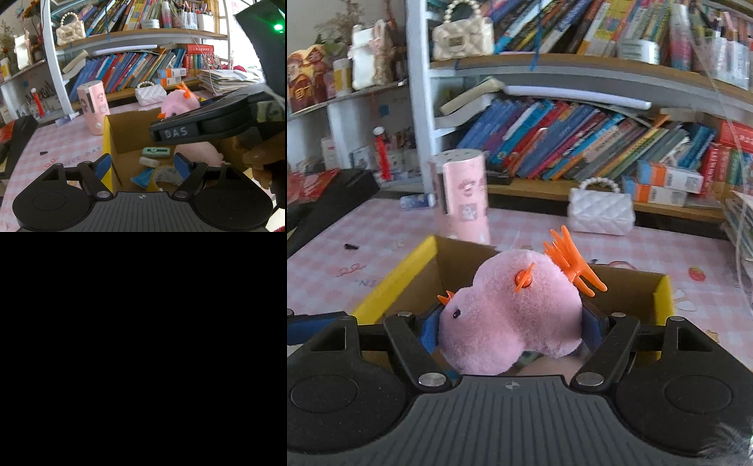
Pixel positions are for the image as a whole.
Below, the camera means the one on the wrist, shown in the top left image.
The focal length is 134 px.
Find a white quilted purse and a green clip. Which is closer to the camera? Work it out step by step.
White quilted purse: at (150, 93), depth ~ 55.2 cm
Green clip: at (156, 152), depth ~ 31.0 cm
Comparison: 31.0 < 55.2
Closer to the camera: green clip
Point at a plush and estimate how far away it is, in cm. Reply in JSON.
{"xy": [180, 103], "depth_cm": 16.7}
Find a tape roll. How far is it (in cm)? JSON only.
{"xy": [164, 176], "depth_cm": 23.8}
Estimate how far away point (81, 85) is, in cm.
37.4
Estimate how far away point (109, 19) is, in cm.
45.8
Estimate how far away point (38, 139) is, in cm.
44.4
